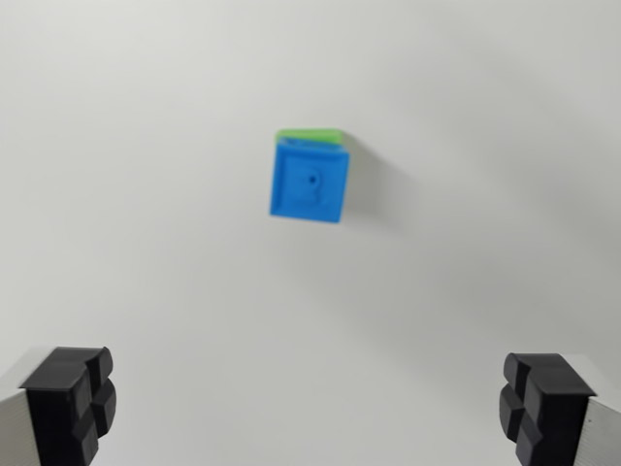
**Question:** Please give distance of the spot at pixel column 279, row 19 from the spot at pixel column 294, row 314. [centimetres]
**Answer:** 27.4 centimeters

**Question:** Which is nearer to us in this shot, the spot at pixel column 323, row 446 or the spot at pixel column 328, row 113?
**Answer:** The spot at pixel column 328, row 113

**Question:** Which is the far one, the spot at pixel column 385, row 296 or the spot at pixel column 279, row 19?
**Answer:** The spot at pixel column 385, row 296

